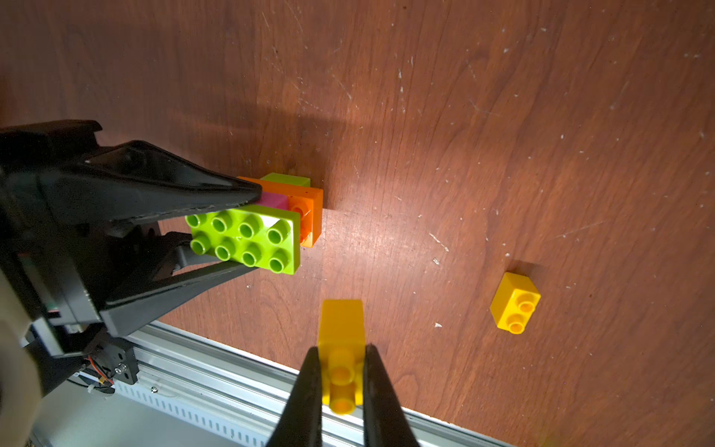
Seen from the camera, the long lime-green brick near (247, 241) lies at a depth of 0.14 metres.
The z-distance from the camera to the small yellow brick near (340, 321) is 0.11 metres.
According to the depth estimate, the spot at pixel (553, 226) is 0.16 metres from the camera.
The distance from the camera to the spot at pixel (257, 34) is 0.16 metres.
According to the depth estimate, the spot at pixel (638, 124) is 0.13 metres from the camera.
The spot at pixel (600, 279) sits 0.16 metres from the camera.
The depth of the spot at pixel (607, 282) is 0.16 metres.
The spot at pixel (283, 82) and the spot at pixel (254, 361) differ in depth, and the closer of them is the spot at pixel (283, 82).
